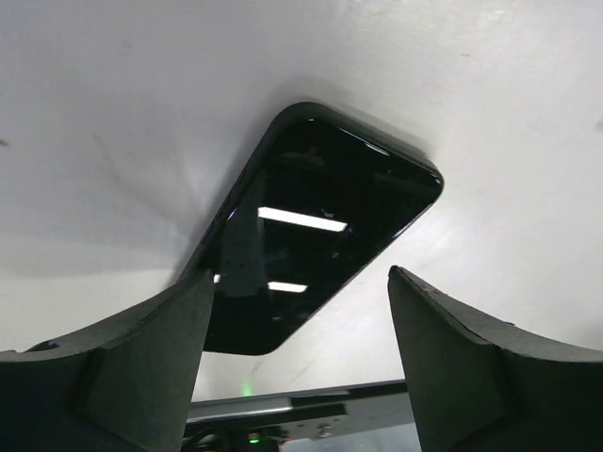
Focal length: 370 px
- Say which is more distant from the camera: the spot at (95, 185) or the spot at (269, 256).
= spot at (269, 256)
- What depth would a depth sensor at the camera report for the phone @ (316, 231), in inches? Number only.
= 5.6
- which one is more distant the spot at (236, 329) or the spot at (153, 306)
= spot at (236, 329)
